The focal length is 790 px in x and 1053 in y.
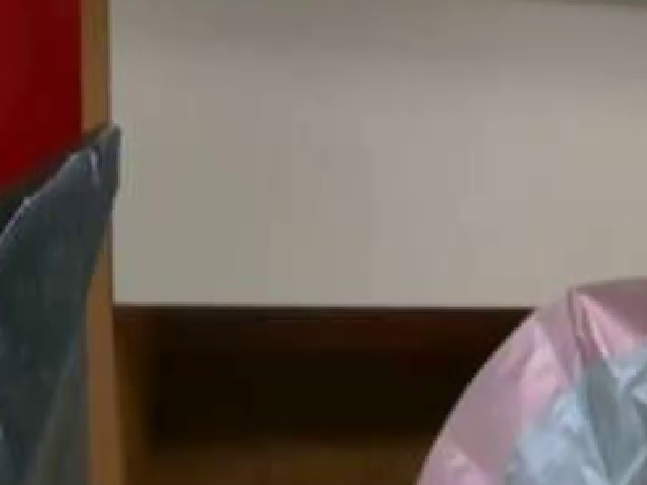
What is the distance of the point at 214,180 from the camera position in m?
0.39

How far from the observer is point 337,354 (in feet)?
2.57

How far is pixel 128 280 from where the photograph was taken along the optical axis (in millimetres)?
406

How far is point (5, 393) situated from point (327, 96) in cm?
29.2

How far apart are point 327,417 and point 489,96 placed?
374 millimetres

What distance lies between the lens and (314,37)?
36.7cm

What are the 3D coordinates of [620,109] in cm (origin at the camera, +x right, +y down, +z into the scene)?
(15.4, -5.2, 39.9)

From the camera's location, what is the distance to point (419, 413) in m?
0.73

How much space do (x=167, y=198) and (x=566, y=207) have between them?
0.21 metres

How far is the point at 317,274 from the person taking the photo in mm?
415

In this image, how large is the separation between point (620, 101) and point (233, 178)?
7.87 inches

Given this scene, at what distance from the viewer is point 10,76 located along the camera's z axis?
850mm

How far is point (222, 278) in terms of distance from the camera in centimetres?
41.0

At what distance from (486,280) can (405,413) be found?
1.028 ft

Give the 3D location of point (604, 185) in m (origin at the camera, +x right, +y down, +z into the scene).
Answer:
(0.150, -0.023, 0.415)

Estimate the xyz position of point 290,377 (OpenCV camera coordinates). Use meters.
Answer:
(-0.030, 0.092, 0.753)

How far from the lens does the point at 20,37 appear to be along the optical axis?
0.84 m
